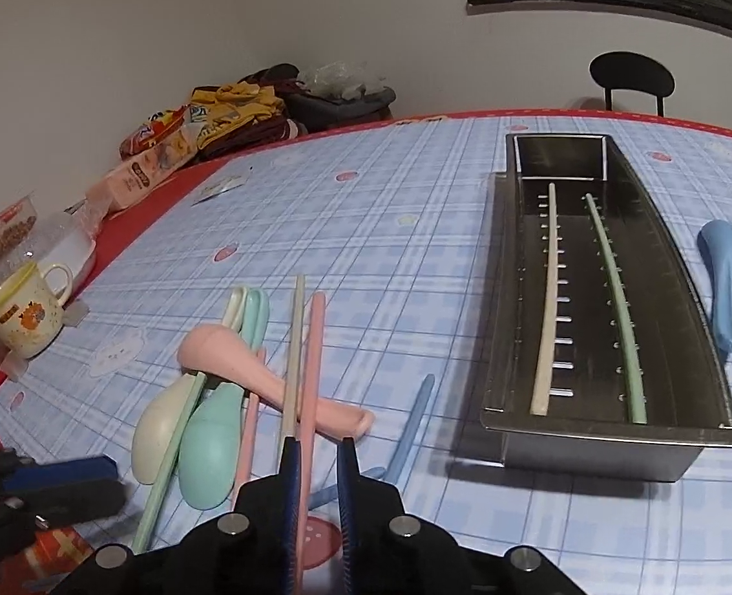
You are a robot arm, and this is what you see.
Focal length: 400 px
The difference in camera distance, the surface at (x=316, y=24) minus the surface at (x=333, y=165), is 63.4 cm.
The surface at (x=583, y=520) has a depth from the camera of 11.5 cm.
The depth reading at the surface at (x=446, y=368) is 19.1 cm.
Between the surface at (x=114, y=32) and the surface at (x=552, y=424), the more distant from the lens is the surface at (x=114, y=32).
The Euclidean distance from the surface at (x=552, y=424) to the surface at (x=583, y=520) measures 4.9 cm.
